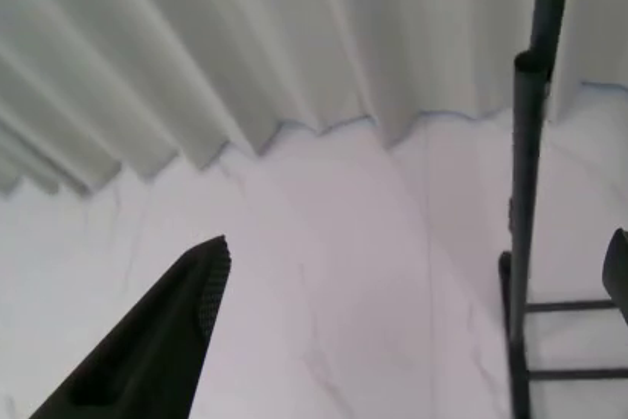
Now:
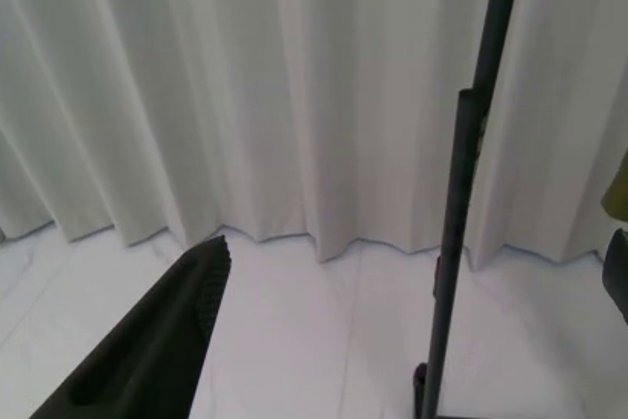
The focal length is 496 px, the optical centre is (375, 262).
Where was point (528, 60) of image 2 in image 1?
out of view
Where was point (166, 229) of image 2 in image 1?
[229, 143]
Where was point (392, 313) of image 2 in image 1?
[467, 197]
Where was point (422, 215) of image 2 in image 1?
[486, 81]
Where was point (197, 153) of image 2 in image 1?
[232, 66]
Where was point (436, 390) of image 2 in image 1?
[522, 304]
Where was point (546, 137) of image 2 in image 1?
out of view
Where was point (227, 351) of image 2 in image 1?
[314, 264]
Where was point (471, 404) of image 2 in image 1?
[560, 284]
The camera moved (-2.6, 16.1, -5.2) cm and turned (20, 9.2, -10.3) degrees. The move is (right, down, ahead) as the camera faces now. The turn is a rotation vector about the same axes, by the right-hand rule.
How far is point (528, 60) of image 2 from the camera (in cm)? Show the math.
Match in image 1: out of view, so can't triangulate
Depth ≈ 99.9 cm
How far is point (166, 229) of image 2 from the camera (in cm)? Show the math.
Match in image 1: (229, 143)
Lens distortion: small
With the camera's turn undone = (229, 143) rotated by (-20, -9.2, 10.3) degrees = (153, 284)
Parallax in y = 284 − 229 = 55 px
Pixels from centre = 284 − 262 = 22 px
Depth = (focal length × move down − pixels from centre × move ahead) / parallax = (496 × 16.1 − 22 × (-5.2)) / 55 = (7985.6 − (-114.4)) / 55 = 8100 / 55 = 147.3 cm
